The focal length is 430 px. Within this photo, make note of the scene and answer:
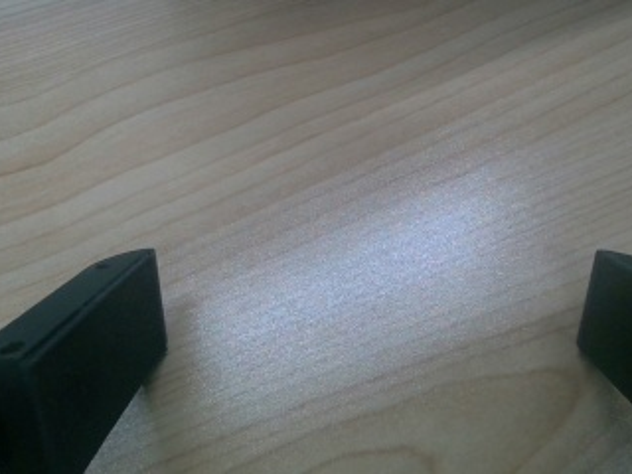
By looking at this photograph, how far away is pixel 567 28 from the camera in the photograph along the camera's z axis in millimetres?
175

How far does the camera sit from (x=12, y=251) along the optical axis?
13.7 cm

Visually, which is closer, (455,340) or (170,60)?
(455,340)

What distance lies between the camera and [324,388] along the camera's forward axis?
0.113 metres

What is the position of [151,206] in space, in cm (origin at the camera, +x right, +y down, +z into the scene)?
(-5.4, -1.0, 14.3)

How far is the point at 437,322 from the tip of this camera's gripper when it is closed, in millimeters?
27

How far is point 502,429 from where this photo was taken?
10.6 cm

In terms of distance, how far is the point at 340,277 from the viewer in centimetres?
12.8

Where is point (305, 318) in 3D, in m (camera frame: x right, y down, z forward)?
(-0.003, 0.023, 0.122)

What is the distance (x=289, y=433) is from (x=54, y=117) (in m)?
0.143

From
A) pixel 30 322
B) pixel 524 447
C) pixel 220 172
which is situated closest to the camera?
pixel 30 322

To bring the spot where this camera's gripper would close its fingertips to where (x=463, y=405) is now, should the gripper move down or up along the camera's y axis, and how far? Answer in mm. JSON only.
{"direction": "down", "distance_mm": 36}

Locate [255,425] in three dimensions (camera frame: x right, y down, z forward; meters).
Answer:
(-0.015, 0.048, 0.110)

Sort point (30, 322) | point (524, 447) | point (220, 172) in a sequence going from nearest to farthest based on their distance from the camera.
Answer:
1. point (30, 322)
2. point (524, 447)
3. point (220, 172)

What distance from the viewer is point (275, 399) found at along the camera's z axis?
113 millimetres

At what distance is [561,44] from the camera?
0.564 ft

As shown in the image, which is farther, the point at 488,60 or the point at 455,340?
the point at 488,60

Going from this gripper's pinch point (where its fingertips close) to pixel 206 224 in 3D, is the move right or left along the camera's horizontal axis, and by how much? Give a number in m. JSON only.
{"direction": "left", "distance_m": 0.049}

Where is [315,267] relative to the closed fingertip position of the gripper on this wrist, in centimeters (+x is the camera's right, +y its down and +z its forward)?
(-1.4, 0.1, 1.7)

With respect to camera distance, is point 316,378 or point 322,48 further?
point 322,48

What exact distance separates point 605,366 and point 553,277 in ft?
0.153

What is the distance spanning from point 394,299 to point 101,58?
0.503 feet

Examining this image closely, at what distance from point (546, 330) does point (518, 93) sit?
0.092 meters

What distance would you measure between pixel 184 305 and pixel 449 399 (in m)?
0.078

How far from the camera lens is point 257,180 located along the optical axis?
14.6 centimetres

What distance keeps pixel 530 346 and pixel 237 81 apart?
0.453 ft

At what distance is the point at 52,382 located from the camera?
0.064m
